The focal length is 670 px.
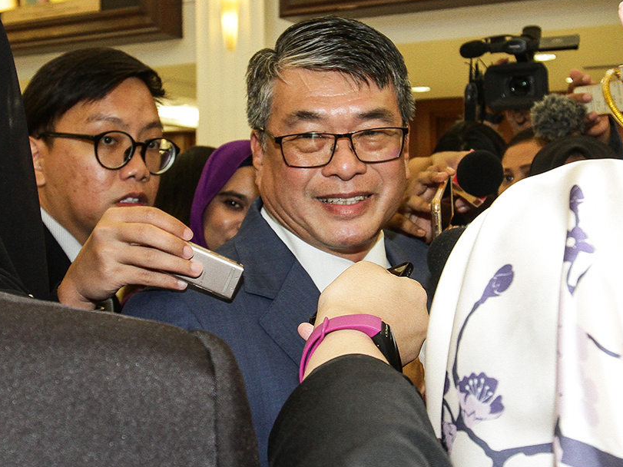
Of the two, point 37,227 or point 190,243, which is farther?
point 190,243

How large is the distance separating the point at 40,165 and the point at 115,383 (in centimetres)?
147

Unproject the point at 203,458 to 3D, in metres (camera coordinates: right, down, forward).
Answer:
(-0.06, 0.13, 0.39)

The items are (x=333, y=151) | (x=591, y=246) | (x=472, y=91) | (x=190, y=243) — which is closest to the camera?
(x=591, y=246)

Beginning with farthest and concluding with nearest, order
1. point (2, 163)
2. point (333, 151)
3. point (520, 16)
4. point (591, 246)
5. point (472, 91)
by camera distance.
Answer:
point (520, 16) > point (472, 91) > point (333, 151) > point (2, 163) > point (591, 246)

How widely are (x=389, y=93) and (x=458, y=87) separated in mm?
4012

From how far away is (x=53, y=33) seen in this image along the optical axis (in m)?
4.28

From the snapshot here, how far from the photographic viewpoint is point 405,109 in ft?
4.86

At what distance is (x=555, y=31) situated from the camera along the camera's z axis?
10.9ft

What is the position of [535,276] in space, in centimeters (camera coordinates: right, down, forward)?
(18, 4, 54)

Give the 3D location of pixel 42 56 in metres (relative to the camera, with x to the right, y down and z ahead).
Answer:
(-1.79, -1.18, 4.52)

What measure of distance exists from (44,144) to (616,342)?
5.04ft

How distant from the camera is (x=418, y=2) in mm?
3446

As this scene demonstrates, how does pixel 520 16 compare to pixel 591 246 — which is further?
pixel 520 16

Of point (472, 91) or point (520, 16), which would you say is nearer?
point (472, 91)

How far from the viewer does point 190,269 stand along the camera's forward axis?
104cm

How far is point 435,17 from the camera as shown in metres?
3.57

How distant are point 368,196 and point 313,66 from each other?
29 cm

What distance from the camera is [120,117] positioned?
1.70 meters

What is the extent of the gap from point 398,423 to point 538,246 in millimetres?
193

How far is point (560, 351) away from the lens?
0.50 meters

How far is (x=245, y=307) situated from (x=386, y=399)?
75 centimetres

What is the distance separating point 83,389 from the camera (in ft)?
1.24
